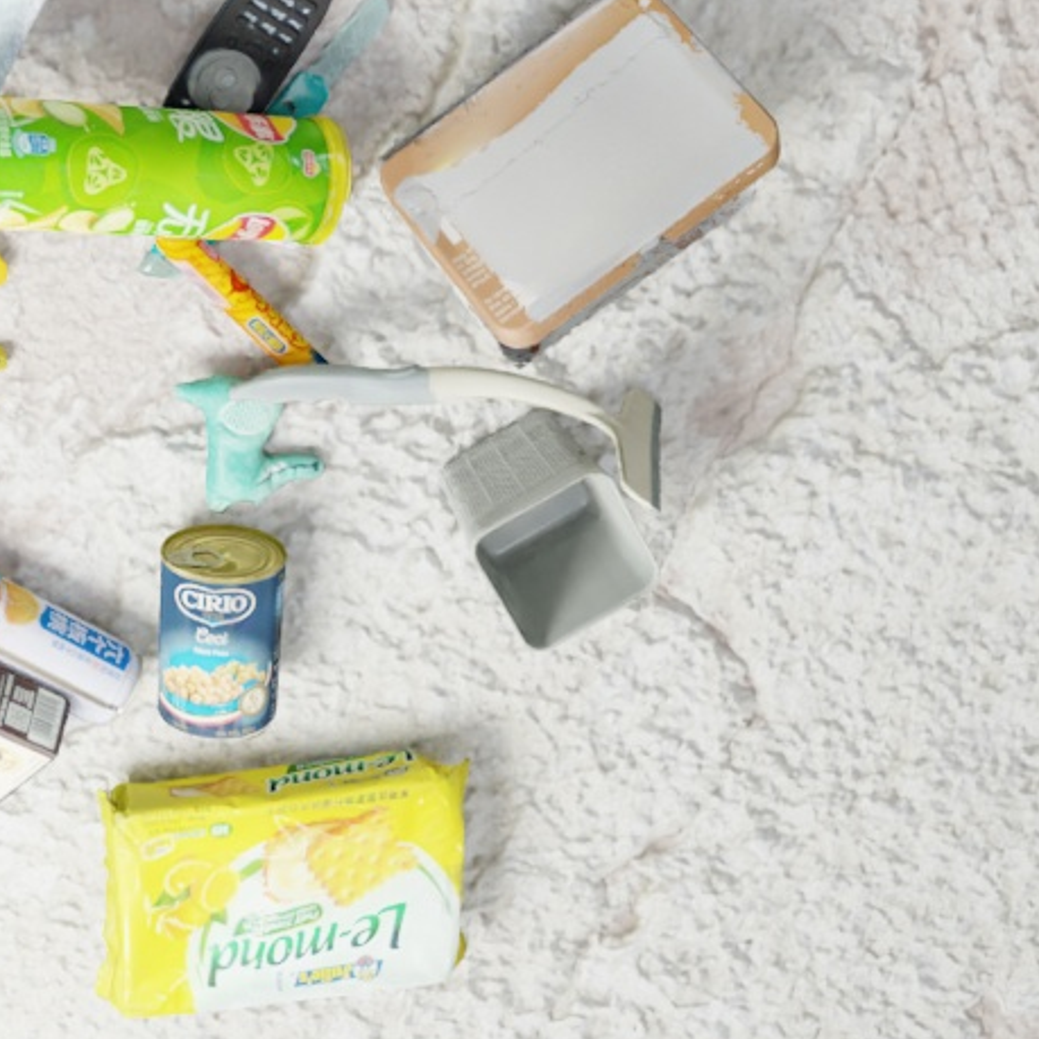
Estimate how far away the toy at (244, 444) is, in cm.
122.2
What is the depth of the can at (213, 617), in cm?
124.1
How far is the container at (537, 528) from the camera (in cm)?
122.1
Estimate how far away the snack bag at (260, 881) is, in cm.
131.9
